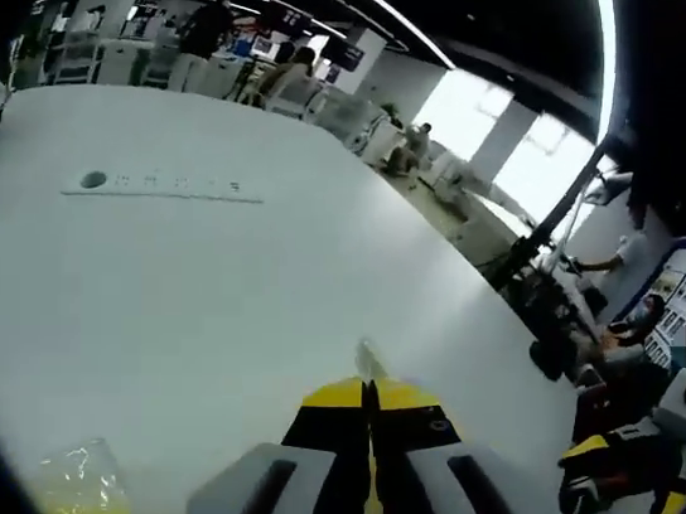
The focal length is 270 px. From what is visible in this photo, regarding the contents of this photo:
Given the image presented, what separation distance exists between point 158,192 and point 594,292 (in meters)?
2.362

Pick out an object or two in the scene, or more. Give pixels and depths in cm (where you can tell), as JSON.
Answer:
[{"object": "wrapped yellow block", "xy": [81, 507]}, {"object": "white table", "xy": [212, 292], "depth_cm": 21.3}]

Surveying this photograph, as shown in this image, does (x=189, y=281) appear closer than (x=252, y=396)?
No

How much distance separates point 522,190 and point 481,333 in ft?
14.478

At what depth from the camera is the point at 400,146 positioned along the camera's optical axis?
3.935m

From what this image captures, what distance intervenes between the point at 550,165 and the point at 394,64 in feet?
13.932

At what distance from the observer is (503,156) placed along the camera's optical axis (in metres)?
3.774

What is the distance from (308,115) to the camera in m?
2.412

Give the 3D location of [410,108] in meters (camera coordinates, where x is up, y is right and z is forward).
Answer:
(3.153, 1.369, 4.918)

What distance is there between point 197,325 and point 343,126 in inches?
114.40

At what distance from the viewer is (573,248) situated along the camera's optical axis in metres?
2.998

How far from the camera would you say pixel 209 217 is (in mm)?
283

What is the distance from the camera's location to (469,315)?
15.24 inches

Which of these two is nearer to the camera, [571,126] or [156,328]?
[156,328]

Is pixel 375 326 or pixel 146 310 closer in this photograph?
pixel 146 310

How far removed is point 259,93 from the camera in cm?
210.1

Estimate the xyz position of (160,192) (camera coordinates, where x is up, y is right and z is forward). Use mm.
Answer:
(78, -227, 267)

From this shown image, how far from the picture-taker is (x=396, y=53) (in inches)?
197.11
